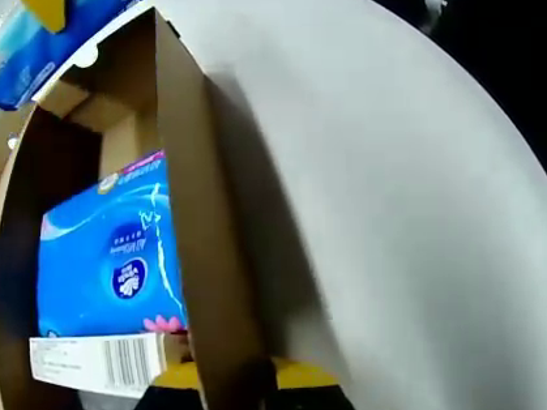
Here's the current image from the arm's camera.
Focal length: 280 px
Give me the depth of point (x=25, y=310).

13.0 cm, roughly.

Depth difference? point (x=387, y=114) vs. point (x=441, y=385).

7.4 cm behind.

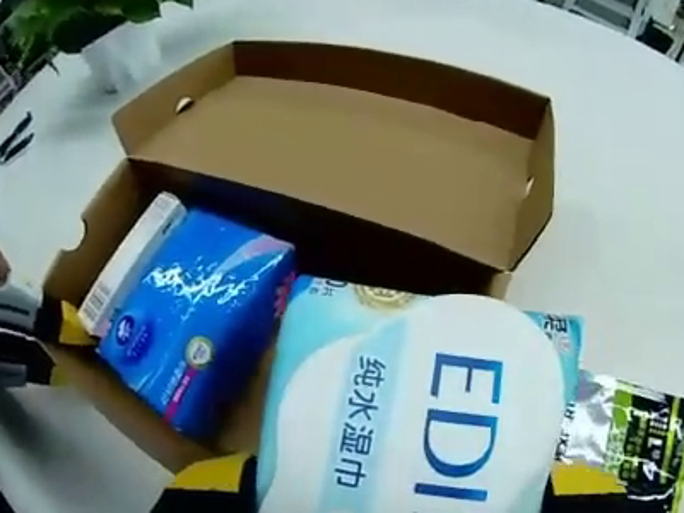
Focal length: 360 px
Give me the depth of point (x=296, y=103).

28.4 cm, roughly.

Depth difference? point (x=188, y=296) vs. point (x=452, y=407).

13.8 cm behind.

